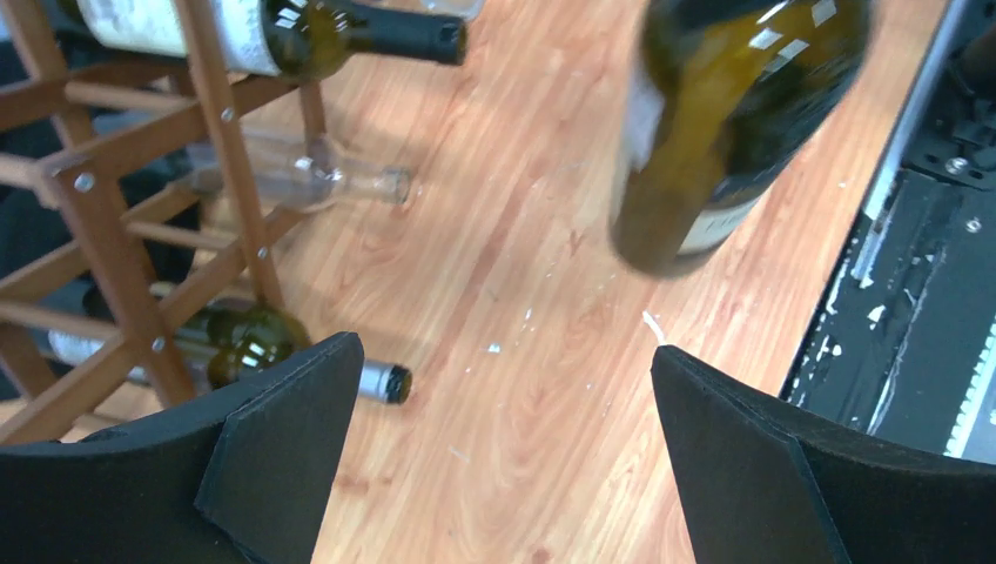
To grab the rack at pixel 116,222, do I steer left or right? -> left
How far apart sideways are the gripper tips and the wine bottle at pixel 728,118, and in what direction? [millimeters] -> right by 74 mm
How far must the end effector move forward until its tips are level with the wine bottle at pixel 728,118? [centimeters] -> approx. 7.2 cm
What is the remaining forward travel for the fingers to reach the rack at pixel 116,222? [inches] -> approx. 4.1 in
